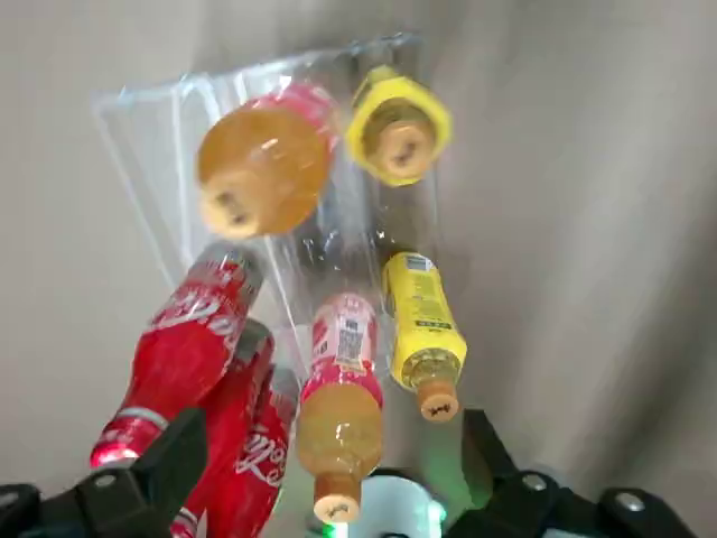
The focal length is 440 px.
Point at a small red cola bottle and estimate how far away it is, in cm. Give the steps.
Location: (185, 348)
Opposite edges: (138, 344), (218, 378)
Span in pixels = √((218 - 138)² + (378 - 344)²) = 87 px
True span ≈ 5.0 cm
Distance = focal length · true span / span in pixels = 440 · 5.0 / 87 = 25.3 cm
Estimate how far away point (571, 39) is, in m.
0.406
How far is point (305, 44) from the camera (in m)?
0.410
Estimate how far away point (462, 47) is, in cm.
41.1
